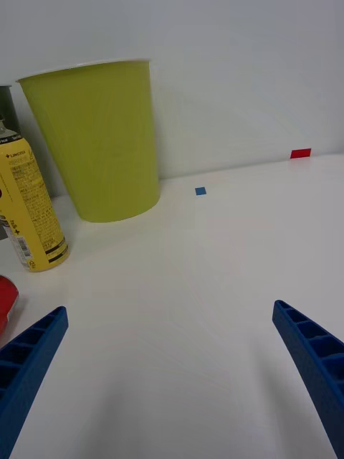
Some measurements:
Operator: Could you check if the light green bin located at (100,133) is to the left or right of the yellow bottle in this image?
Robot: Right
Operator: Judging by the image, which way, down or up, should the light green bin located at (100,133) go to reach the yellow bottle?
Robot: Down
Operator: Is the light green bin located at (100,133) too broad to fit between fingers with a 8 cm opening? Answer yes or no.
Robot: Yes
